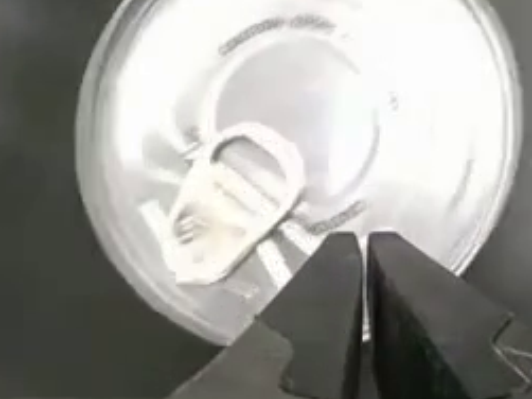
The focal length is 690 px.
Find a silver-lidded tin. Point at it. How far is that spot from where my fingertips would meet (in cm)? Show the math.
Where the fingertips would meet: pixel (364, 260), depth ≈ 11.0 cm
Silver-lidded tin: pixel (302, 98), depth ≈ 13.4 cm
Ahead = object depth - fingertip depth = 13.4 - 11.0 = 2.4 cm
Right of the fingertips ≈ -1.0 cm
Down from the fingertips ≈ -2.7 cm
Straight-line distance = √(ahead² + right² + down²) = √(2.4² + (-1.0)² + (-2.7)²) = 3.7 cm
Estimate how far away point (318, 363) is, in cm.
6.4
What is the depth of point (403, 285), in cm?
8.4
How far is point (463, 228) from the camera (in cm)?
13.6
